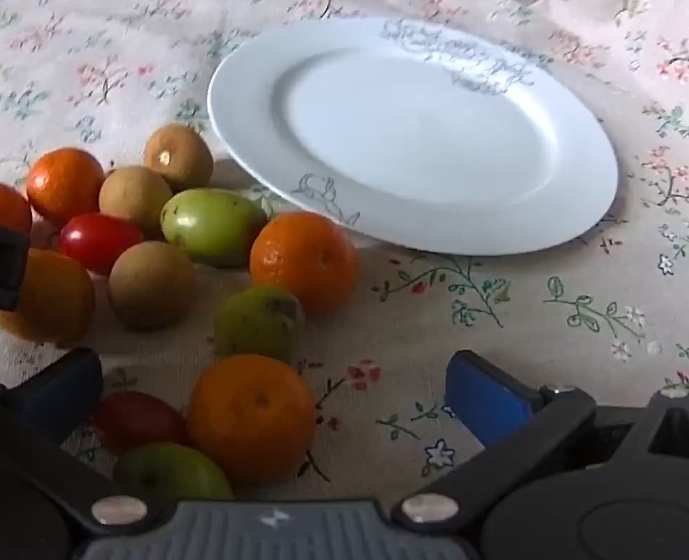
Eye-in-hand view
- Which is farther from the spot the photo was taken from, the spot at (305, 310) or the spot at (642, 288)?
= spot at (642, 288)
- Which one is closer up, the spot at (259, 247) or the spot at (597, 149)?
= spot at (259, 247)
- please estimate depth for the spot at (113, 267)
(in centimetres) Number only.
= 15.3
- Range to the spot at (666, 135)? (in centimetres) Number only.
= 28.5
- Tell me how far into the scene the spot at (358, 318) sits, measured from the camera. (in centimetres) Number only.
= 17.2
